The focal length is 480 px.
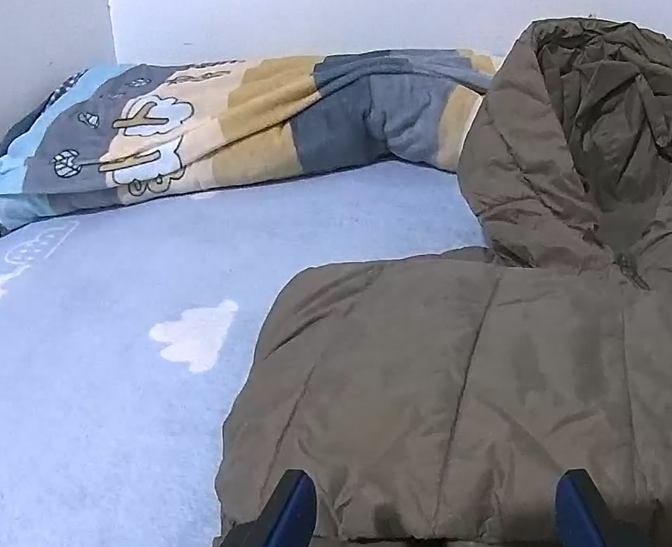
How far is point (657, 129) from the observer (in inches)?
14.83

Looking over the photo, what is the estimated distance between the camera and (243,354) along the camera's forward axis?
0.336m

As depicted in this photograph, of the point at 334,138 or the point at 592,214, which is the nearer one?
the point at 592,214

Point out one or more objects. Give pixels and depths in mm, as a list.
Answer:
- rolled patterned blanket [224, 130]: 572 mm
- light blue sheet [53, 424]: 302 mm
- jacket [541, 378]: 179 mm

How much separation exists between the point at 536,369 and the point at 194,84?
0.690 metres

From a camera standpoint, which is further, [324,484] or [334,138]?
[334,138]

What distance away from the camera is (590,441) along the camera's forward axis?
15.1 centimetres

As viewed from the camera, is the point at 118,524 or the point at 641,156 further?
the point at 641,156

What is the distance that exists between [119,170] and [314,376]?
1.681 feet

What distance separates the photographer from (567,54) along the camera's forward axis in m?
0.394

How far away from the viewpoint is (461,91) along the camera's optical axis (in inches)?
20.65

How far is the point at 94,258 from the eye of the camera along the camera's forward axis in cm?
51.2

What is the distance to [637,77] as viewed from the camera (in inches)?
14.82

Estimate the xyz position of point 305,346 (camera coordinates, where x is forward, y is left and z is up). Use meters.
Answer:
(0.238, 0.016, -0.036)

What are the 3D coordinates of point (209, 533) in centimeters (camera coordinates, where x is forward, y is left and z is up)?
(21.8, 7.3, -13.1)

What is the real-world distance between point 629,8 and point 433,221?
29.73 inches

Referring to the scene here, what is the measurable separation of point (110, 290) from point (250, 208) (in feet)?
0.610

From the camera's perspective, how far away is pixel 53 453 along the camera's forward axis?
0.278 meters
